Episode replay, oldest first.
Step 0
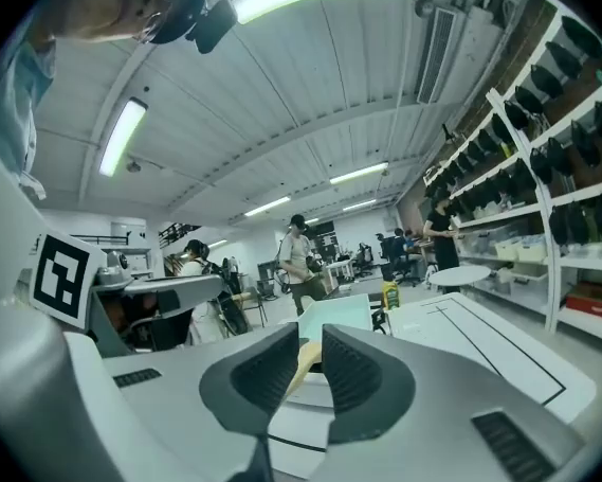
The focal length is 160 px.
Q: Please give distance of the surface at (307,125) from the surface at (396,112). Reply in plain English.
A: Measured point to point, the surface at (307,125) and the surface at (396,112) are 1.34 meters apart.
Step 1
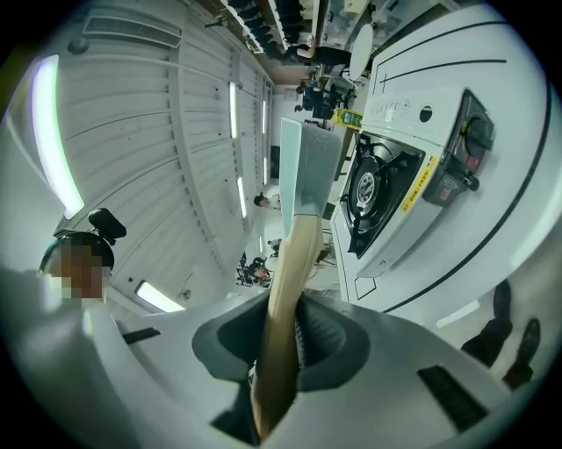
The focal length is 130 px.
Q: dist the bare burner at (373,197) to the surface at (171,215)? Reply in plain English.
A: The distance from the bare burner at (373,197) to the surface at (171,215) is 2.67 meters.
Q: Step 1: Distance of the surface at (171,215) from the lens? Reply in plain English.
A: Seen from the camera, the surface at (171,215) lies at a depth of 1.87 meters.
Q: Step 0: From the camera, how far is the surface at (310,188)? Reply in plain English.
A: The surface at (310,188) sits 4.45 meters from the camera.
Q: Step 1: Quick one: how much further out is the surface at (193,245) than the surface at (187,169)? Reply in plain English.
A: The surface at (193,245) is farther from the camera than the surface at (187,169) by 0.64 meters.
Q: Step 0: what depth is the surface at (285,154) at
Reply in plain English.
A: The camera is separated from the surface at (285,154) by 2.79 meters.
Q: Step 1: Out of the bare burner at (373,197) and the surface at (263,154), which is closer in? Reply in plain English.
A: Depth-wise, of the bare burner at (373,197) and the surface at (263,154), the nearer is the bare burner at (373,197).
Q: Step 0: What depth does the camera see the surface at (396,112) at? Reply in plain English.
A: Seen from the camera, the surface at (396,112) lies at a depth of 1.73 meters.
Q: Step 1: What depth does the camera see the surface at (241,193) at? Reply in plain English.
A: The distance between the lens and the surface at (241,193) is 3.67 meters.
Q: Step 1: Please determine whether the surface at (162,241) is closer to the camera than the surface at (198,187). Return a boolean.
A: true
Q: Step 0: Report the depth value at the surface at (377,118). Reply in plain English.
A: From where the picture was taken, the surface at (377,118) is about 2.13 meters away.
